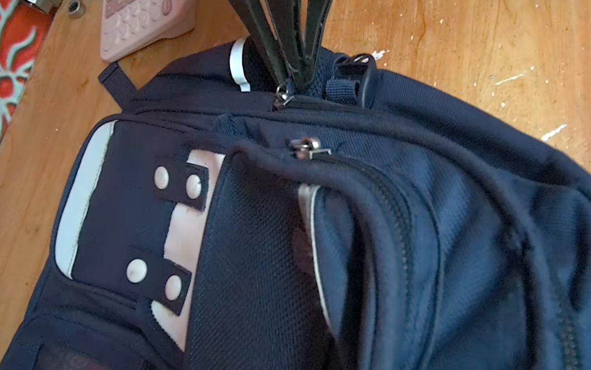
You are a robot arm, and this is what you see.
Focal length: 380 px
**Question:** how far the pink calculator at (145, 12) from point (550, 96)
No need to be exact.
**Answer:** approx. 0.39m

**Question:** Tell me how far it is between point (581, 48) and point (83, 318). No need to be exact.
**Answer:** approx. 0.40m

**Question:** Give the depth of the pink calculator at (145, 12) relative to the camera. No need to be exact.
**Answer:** approx. 0.42m

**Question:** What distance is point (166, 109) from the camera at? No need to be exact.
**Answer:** approx. 0.30m

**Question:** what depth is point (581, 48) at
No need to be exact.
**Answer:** approx. 0.25m

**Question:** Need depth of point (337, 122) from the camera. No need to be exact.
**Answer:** approx. 0.19m

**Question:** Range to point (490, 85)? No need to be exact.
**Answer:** approx. 0.27m

